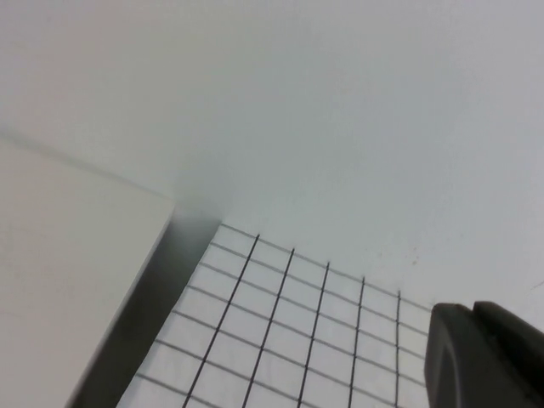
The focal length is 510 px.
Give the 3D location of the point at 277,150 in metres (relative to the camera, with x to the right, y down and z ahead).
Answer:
(0.010, -0.071, 0.592)

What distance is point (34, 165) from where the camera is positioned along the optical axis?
2.105 feet

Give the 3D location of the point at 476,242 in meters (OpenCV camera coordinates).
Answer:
(0.242, 0.037, 0.602)

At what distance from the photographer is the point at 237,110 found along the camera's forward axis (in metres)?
0.575

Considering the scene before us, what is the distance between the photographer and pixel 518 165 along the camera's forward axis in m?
0.542

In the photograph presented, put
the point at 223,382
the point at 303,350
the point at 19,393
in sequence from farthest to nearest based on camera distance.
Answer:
the point at 303,350
the point at 223,382
the point at 19,393

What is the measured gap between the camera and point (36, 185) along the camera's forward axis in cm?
61.2

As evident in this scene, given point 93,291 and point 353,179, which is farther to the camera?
point 353,179

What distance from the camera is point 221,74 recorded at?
0.556 metres

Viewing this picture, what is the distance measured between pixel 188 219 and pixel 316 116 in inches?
8.90

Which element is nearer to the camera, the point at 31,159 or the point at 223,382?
the point at 223,382

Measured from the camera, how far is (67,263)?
53.0 centimetres

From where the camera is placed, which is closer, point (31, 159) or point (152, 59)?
point (152, 59)

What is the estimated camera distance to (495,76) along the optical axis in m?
0.499

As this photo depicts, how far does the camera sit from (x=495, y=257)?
23.97 inches

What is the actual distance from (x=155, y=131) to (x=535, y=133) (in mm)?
415

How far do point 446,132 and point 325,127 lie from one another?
0.412 ft

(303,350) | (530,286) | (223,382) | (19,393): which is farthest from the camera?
(530,286)

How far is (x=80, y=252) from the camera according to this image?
549mm

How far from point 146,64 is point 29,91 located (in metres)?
0.162

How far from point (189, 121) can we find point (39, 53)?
0.604ft

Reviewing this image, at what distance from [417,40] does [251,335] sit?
335 mm

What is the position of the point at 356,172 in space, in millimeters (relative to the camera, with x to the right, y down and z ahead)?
(100, -44, 585)
